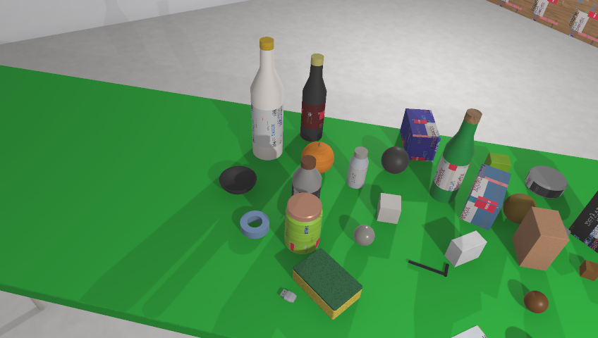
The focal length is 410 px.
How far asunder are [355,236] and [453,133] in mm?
1569

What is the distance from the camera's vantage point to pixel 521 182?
1021 millimetres

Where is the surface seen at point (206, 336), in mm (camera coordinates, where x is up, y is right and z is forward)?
(-290, -161, 717)

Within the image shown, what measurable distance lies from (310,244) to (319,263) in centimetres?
4.9

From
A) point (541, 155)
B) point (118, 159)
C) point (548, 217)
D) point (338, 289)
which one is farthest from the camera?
point (541, 155)

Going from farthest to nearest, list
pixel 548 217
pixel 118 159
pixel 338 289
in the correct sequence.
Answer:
pixel 118 159
pixel 548 217
pixel 338 289

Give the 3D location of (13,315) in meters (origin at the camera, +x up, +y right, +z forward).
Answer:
(-0.480, -0.935, 1.359)

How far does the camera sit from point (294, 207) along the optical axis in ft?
2.534

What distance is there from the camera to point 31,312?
1.368 m

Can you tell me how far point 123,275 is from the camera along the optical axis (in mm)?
779

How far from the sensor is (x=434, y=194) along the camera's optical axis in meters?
0.958

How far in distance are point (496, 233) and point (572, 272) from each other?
0.155 m

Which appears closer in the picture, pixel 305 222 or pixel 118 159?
pixel 305 222

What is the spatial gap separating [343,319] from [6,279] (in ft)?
2.036

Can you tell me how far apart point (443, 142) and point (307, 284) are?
1.969ft

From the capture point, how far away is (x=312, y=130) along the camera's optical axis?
1077 millimetres

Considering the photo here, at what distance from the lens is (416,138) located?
1.015 m

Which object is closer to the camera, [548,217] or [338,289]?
[338,289]

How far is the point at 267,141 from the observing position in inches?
39.27

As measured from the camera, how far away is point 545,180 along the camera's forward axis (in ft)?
3.202

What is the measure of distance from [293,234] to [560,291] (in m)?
0.526

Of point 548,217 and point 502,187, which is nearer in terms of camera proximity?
point 548,217

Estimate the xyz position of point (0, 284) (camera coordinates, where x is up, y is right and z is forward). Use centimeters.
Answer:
(-21.1, -54.5, 75.7)
